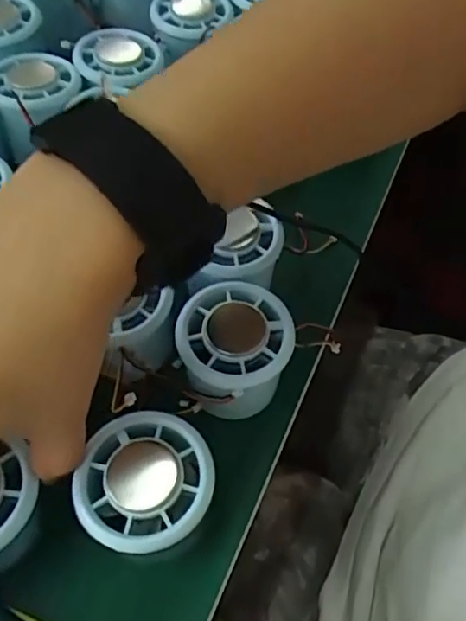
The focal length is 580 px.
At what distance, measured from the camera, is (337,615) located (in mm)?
392

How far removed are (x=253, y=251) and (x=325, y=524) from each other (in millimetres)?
260

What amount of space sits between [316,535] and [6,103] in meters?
0.37

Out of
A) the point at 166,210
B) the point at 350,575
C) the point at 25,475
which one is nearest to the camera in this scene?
the point at 166,210

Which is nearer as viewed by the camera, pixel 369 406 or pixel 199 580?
pixel 199 580

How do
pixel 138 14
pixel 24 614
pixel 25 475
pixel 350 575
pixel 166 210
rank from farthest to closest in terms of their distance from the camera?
1. pixel 138 14
2. pixel 350 575
3. pixel 24 614
4. pixel 25 475
5. pixel 166 210

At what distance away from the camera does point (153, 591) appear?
0.28m

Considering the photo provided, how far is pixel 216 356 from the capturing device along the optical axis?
10.97 inches

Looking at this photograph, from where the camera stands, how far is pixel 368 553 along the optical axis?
403 mm

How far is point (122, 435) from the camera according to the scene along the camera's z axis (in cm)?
25.3

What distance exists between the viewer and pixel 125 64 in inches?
15.03

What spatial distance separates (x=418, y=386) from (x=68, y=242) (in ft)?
1.25

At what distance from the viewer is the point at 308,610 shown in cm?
41.3

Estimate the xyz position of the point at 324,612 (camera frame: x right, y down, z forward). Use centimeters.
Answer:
(6.3, 20.7, 39.9)

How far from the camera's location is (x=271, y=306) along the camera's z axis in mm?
294

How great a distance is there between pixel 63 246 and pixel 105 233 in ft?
0.04

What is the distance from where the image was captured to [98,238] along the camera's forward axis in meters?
0.17

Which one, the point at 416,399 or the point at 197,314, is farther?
the point at 416,399

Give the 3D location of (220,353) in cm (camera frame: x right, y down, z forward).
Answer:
(-0.6, 2.0, 27.8)

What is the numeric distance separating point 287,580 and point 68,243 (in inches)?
13.70

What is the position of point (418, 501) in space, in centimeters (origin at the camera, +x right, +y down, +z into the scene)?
(12.9, 13.2, 40.1)

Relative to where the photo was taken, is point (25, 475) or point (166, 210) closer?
point (166, 210)

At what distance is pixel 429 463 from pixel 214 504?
0.19 meters
